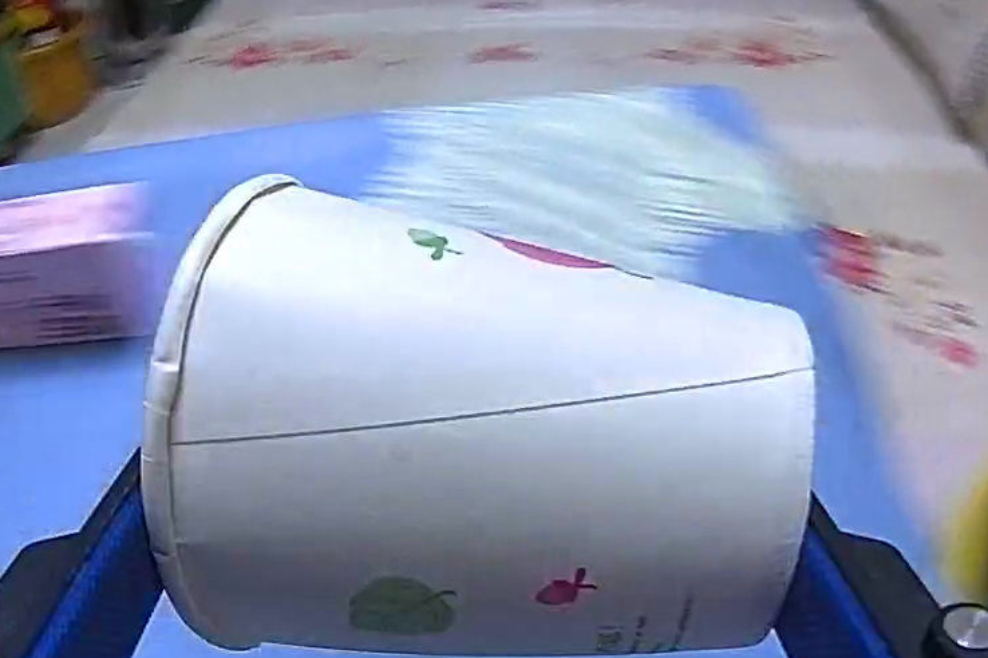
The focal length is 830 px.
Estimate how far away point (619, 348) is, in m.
0.101
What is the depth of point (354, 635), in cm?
10.0
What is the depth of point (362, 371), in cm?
9.9
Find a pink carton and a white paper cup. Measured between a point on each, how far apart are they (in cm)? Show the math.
Pink carton: at (22, 282), depth ≈ 28.4 cm
White paper cup: at (478, 427), depth ≈ 9.6 cm
Offset across the image ≈ 16.8 cm
Depth offset = 28.4 - 9.6 = 18.8 cm
Distance = √(offset across the image² + depth offset²) = √(16.8² + 18.8²) = 25.2 cm
